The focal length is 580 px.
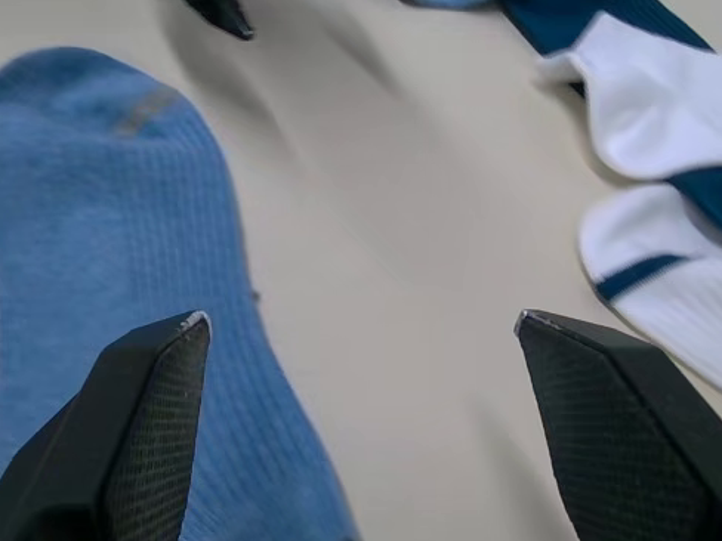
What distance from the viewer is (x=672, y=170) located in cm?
22.1

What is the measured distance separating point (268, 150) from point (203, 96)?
0.131 feet

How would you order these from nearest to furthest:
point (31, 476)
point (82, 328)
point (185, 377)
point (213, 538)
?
point (31, 476) < point (185, 377) < point (213, 538) < point (82, 328)

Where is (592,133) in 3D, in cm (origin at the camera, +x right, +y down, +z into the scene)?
(8.9, -5.3, 23.0)

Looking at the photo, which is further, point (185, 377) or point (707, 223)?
point (707, 223)

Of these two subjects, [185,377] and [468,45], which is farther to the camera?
[468,45]

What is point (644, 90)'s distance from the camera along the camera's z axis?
0.24 metres

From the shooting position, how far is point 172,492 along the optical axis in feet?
0.26

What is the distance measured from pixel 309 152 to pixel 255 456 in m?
0.12

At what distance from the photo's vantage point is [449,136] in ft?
0.76

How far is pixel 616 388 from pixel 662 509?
15 mm

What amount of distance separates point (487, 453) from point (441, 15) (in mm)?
215

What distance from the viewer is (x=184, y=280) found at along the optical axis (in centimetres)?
17.1

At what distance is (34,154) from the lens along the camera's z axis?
7.53 inches

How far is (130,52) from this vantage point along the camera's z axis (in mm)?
240

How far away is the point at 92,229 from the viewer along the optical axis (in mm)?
177

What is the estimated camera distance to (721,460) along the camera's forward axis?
0.207 ft

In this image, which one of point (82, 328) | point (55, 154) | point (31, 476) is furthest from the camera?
point (55, 154)

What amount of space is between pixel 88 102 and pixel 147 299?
0.09 metres

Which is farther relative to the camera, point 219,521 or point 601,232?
point 601,232

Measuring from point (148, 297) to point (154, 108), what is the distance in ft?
0.28

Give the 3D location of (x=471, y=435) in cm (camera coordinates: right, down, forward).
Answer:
(3.0, 4.5, 16.1)

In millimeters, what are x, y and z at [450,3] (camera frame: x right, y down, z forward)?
(44, -132, 288)
